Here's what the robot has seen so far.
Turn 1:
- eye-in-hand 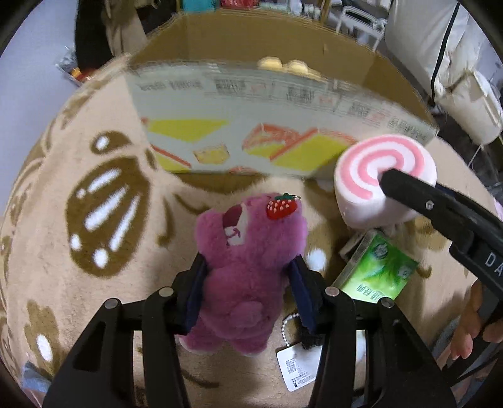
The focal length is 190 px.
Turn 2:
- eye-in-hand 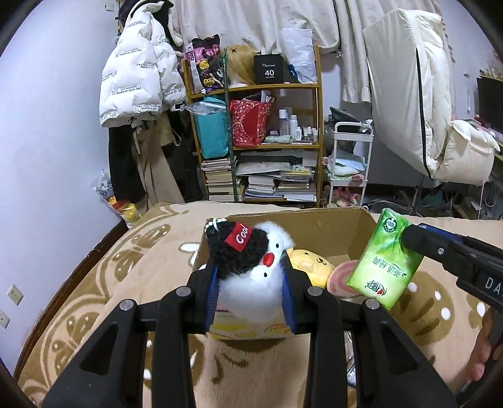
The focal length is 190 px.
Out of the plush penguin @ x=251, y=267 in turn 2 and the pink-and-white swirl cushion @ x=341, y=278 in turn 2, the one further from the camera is the pink-and-white swirl cushion.
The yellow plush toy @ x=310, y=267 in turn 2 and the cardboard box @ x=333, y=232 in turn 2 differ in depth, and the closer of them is the yellow plush toy.
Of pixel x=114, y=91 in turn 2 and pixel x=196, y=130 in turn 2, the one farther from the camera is pixel x=196, y=130 in turn 2.
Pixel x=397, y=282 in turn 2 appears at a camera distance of 11 cm.
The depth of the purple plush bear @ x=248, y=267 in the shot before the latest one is 10 cm.
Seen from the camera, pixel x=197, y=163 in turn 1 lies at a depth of 17 cm.
